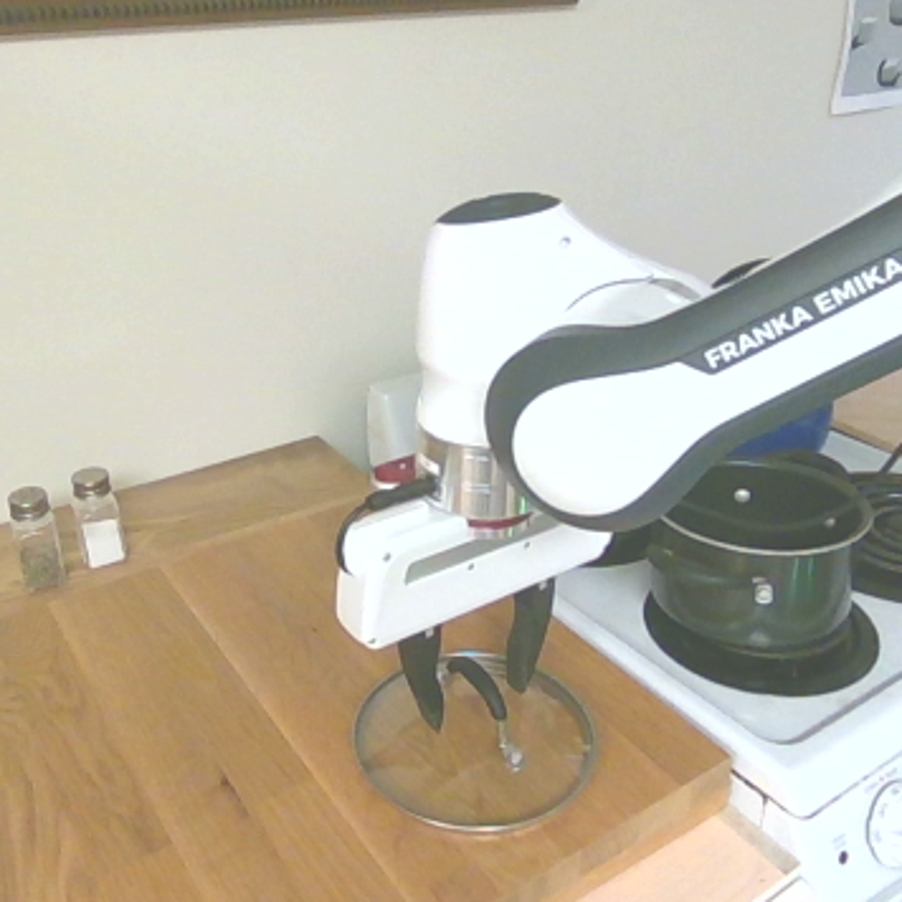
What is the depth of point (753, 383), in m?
0.417
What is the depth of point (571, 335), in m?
0.451
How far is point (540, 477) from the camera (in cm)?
45.7
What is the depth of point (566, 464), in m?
0.447
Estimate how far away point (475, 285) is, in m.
0.532
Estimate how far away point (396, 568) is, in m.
0.584
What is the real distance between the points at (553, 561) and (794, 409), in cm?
26.8
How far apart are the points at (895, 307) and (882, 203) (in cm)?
4.2
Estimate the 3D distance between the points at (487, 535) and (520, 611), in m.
0.094
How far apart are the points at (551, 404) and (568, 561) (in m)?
0.249
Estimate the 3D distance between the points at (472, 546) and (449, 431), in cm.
8.4
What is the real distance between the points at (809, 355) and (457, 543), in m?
0.259
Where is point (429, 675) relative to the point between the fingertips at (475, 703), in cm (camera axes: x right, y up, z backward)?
-3.3, 3.3, 5.3
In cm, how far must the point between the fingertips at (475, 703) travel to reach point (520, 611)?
7.2
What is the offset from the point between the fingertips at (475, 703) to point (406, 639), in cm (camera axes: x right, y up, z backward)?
-4.8, 5.5, 5.4
